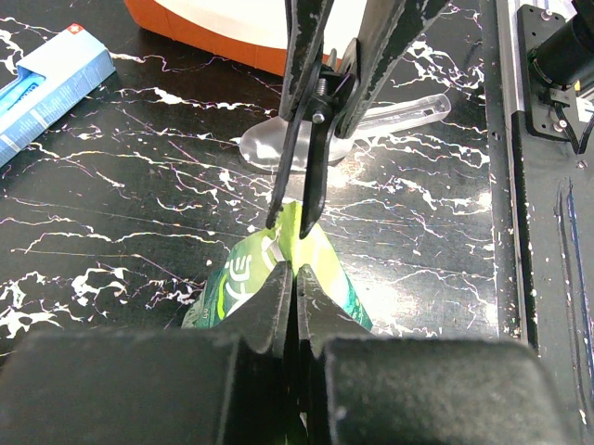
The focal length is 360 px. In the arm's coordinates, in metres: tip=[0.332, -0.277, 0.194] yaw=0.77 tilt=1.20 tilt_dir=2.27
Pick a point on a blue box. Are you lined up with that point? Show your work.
Blue box: at (71, 64)
Going straight down, the gripper lands at: (293, 272)
Offset right in the picture ≈ -0.174 m
Offset up in the picture ≈ 0.200 m
Picture right, in the arm's axes = (cos(yaw), sin(yaw)) = (cos(0.77), sin(0.77)) = (0.718, 0.696)
Picture up, in the arm's axes = (-sin(yaw), cos(yaw)) = (-0.696, 0.718)
Move = offset right × picture right + offset up × picture up = -0.174 × (0.718, 0.696) + 0.200 × (-0.696, 0.718) = (-0.264, 0.022) m
New position = tip + move = (0.332, -0.277) + (-0.264, 0.022) = (0.068, -0.255) m
Distance to move = √((-0.264)² + 0.022²) = 0.265 m
Lined up (within 0.02 m)? 0.265 ≥ 0.02, so no
